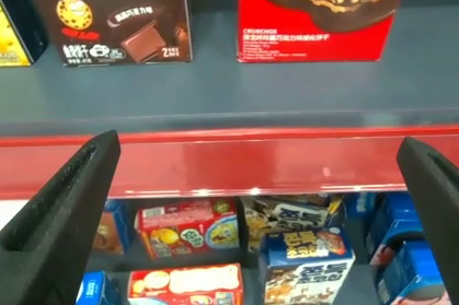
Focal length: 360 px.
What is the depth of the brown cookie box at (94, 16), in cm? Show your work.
Real size ≈ 9.2 cm
Endpoints: (41, 16), (187, 16)
Size in pixels = 187 − 41 = 146 px
Depth = focal length × real size ÷ size in pixels = 360 × 9.2 ÷ 146 = 22.7 cm
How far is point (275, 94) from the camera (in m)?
0.230
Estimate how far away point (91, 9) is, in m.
0.222
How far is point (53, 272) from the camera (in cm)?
7.9
